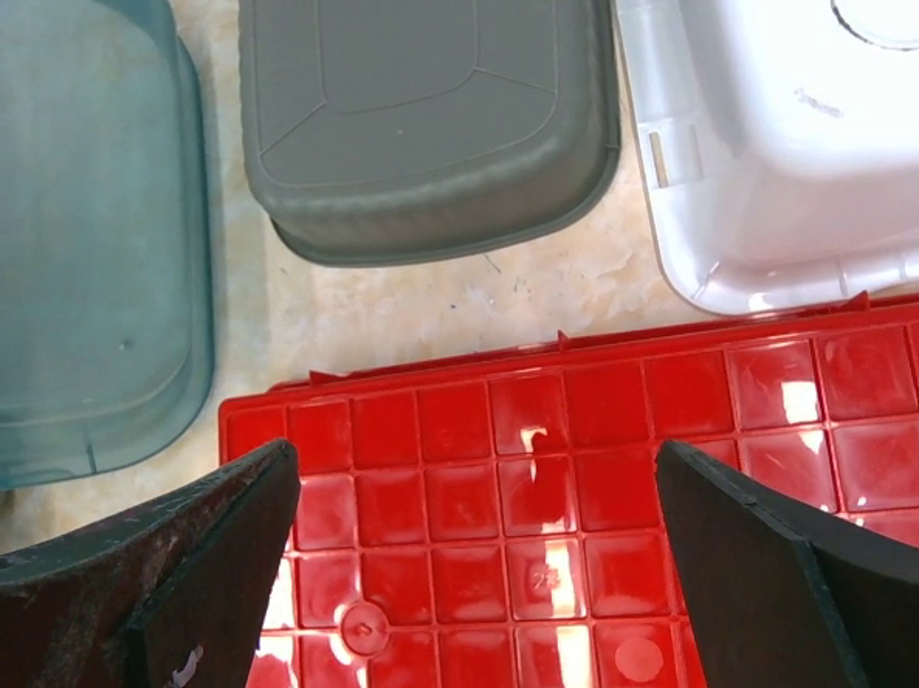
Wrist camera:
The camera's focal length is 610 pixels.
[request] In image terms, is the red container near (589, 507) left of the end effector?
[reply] No.
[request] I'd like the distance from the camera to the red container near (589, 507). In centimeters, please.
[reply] 28.9 centimetres.
